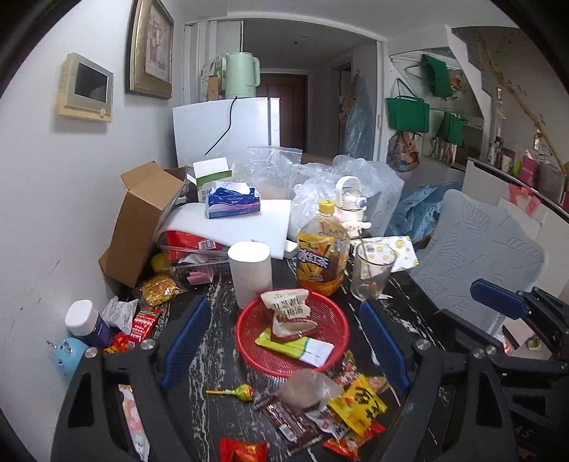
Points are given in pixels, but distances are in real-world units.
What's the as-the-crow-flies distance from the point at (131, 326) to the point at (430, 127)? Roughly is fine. About 272 cm.
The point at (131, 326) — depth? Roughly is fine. Roughly 34 cm.
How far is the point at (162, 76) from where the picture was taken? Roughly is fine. The camera is 69 cm from the point at (162, 76).
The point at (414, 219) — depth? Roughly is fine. Estimated at 151 cm.
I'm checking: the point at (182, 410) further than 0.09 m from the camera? yes
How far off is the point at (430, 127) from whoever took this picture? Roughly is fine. Depth: 178 cm.
